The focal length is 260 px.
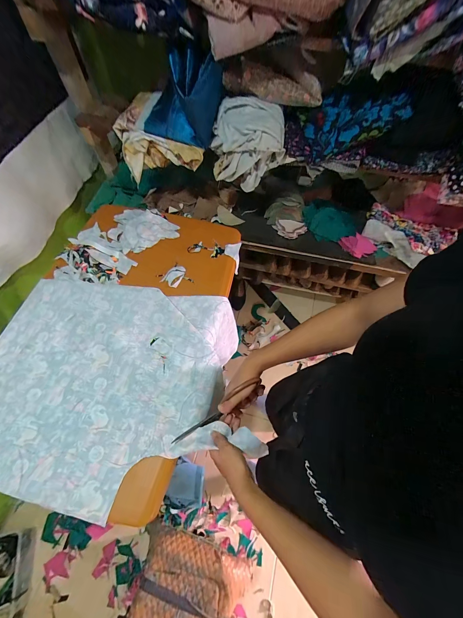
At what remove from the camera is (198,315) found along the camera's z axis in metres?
0.625

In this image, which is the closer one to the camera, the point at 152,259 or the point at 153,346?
the point at 153,346

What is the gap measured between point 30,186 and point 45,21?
0.413m

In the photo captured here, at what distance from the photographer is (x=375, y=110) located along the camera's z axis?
1.958 feet

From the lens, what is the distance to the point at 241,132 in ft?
2.139

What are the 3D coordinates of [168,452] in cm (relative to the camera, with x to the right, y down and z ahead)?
(-11.7, 26.6, 47.7)

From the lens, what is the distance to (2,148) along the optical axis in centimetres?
69.4

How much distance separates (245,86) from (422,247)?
70.2cm

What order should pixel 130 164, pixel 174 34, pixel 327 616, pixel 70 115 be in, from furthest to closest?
pixel 70 115, pixel 130 164, pixel 174 34, pixel 327 616

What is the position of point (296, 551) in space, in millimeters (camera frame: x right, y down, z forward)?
(83, 311, 329)

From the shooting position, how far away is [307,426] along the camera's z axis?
1.259 ft

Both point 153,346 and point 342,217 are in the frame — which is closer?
point 153,346

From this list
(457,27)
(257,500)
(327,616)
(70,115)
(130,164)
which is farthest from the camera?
(70,115)

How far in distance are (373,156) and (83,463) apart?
97.4 cm

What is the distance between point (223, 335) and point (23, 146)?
0.842m

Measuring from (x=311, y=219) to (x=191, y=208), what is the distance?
449mm

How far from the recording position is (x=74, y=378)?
559 millimetres

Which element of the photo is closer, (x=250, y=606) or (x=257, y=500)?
(x=257, y=500)

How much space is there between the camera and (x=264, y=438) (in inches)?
45.60

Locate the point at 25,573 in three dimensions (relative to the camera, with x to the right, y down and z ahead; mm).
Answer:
(-745, 951, 924)

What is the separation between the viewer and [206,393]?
534 mm

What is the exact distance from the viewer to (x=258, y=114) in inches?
25.84

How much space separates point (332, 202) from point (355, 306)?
0.729 metres
